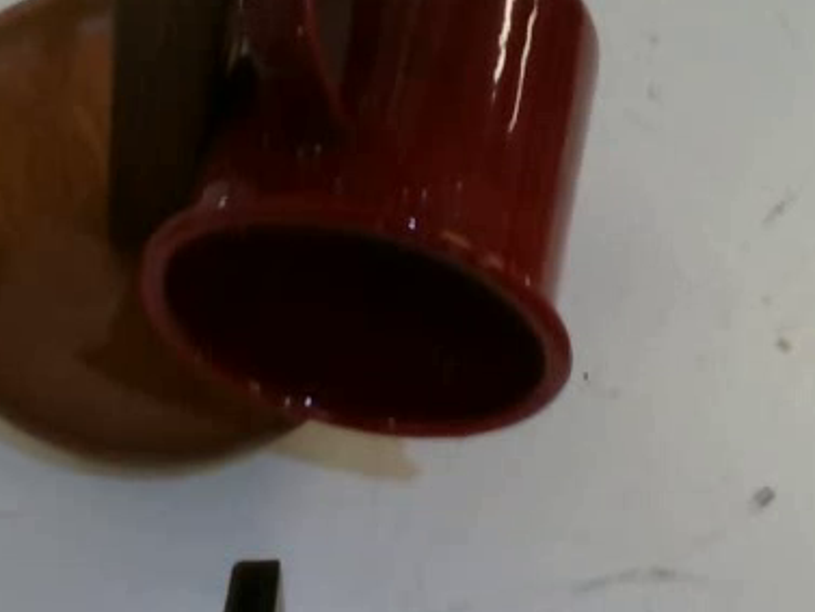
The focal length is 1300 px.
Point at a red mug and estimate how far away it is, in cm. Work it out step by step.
Position in the image: (383, 221)
Edges: (232, 110), (567, 226)
Span in pixels = sqrt((567 - 232)**2 + (226 - 110)**2) = 355 px
True span ~ 7.6 cm
Depth = focal length * true span / span in pixels = 1300 * 7.6 / 355 = 27.8 cm
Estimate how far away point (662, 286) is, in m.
0.411
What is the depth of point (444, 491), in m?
0.378
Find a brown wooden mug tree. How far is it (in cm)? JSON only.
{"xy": [50, 267], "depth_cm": 36.6}
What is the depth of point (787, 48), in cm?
44.9
